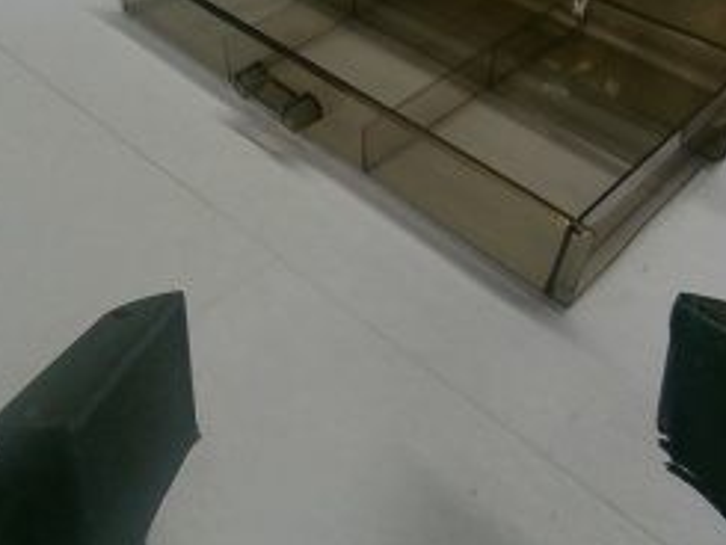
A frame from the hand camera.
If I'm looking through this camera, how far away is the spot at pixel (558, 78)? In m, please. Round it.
About 0.25m.
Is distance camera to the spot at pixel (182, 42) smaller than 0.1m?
no
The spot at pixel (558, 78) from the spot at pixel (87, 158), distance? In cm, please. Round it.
Estimated: 17cm.
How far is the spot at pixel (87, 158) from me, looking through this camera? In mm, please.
Estimated at 218mm.
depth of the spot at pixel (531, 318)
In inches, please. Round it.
The camera is 7in from the spot at pixel (531, 318).
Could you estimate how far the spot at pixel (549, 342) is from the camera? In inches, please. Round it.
Looks like 7in.
